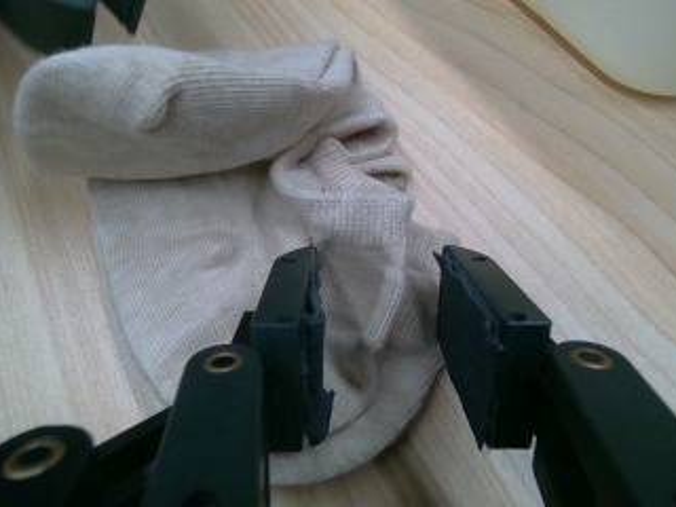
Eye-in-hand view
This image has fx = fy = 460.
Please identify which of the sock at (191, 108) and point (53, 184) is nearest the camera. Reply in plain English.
The closer one is the sock at (191, 108).

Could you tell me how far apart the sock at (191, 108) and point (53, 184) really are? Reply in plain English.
Around 0.077 m, point to point.

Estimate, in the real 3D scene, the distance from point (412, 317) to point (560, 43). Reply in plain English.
About 0.128 m apart.

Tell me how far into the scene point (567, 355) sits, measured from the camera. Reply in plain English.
Roughly 0.064 m.

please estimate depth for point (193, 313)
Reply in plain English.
Its depth is about 0.096 m.

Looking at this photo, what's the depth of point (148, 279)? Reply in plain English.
Maybe 0.100 m.

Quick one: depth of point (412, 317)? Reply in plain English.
About 0.092 m.

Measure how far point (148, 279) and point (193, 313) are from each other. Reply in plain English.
Best guess: 0.014 m.

